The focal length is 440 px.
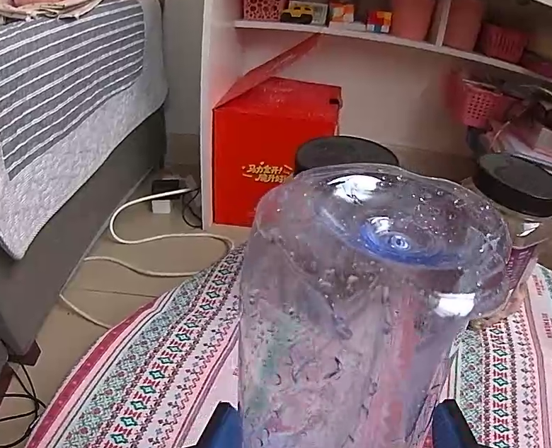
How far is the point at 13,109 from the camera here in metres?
0.548

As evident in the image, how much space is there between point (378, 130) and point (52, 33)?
93.7cm

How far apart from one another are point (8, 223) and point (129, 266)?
35.4cm

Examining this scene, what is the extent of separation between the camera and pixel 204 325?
1.386 ft

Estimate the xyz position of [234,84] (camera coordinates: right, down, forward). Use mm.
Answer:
(-105, -338, 1012)

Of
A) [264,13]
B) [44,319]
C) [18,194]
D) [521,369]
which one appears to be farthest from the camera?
[264,13]

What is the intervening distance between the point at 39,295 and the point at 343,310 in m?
0.744

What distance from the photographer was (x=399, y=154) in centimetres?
128.0

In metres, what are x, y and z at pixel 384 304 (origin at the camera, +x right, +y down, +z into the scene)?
(0.022, 0.017, 0.087)

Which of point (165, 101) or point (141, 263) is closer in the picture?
point (141, 263)

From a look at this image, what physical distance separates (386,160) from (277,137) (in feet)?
1.847

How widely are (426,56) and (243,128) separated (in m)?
0.589

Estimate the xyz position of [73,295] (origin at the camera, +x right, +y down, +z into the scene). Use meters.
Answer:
(-0.412, 0.125, 0.807)

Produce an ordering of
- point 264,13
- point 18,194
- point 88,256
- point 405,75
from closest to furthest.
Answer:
1. point 18,194
2. point 88,256
3. point 264,13
4. point 405,75

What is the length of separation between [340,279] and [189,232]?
3.112 ft

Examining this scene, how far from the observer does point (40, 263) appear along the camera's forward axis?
68.3 centimetres

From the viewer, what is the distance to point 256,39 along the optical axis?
107.5 cm

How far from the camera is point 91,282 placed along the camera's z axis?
84.5 cm

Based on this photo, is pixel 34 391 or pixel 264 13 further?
pixel 264 13

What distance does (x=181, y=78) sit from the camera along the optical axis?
1163 millimetres

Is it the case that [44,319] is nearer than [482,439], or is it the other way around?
[482,439]

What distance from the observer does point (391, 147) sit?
1280mm

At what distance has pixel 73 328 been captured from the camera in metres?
0.742
